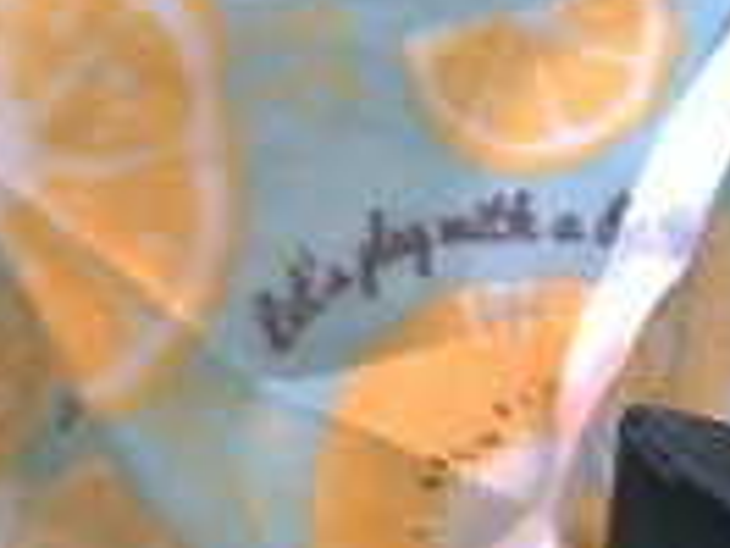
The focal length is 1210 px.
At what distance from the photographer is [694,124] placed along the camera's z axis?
0.138 metres

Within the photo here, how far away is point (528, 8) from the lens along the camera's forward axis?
0.468ft

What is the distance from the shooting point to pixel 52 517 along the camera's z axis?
0.700 ft

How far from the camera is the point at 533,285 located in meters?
0.133

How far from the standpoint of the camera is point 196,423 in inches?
4.80

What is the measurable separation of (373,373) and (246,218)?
0.069 ft

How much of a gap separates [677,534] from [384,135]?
59 millimetres

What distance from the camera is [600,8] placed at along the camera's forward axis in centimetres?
14.5

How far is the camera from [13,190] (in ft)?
0.391

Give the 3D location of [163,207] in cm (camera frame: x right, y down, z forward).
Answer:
(-2.1, -0.7, 12.4)

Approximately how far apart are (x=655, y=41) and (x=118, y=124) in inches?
2.41

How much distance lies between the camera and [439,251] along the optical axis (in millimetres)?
133

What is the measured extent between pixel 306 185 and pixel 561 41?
0.112ft

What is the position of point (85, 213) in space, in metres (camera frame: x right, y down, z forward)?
(-0.029, -0.006, 0.121)

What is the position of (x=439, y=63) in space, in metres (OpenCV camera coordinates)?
(0.007, -0.023, 0.138)

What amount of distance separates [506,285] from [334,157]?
0.023m

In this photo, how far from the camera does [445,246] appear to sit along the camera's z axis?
0.133m

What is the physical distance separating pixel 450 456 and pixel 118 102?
0.162 ft
